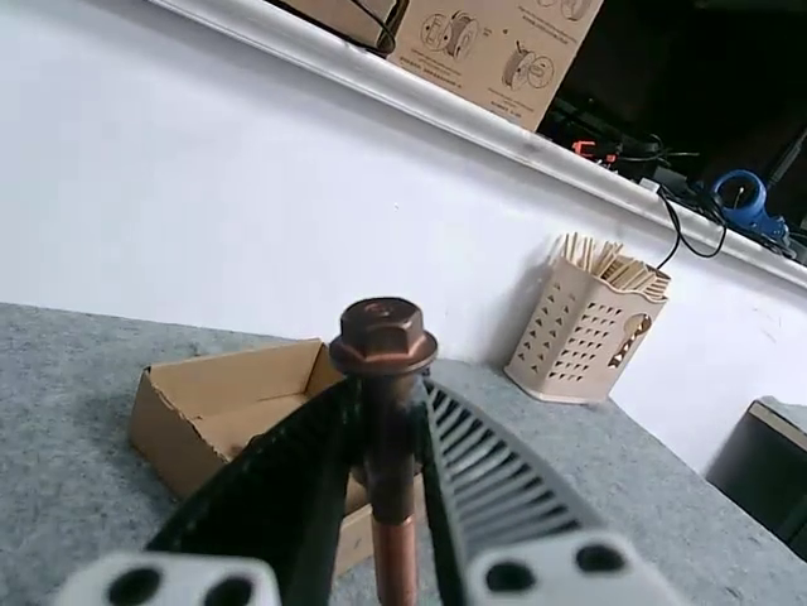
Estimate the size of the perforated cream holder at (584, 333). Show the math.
True size: about 14.9 cm
Edge pixels: (554, 401), (609, 286)
Apparent size = sqrt((609 - 554)^2 + (401 - 286)^2) = 127 px
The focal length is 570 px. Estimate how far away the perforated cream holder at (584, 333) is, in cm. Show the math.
Distance = focal length * true size / apparent size = 570 * 14.9 / 127 = 66.9 cm
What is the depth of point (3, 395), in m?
0.341
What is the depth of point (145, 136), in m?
0.416
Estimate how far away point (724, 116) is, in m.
1.129
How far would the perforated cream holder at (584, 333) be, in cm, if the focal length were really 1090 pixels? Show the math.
Distance = focal length * true size / apparent size = 1090 * 14.9 / 127 = 127.9 cm
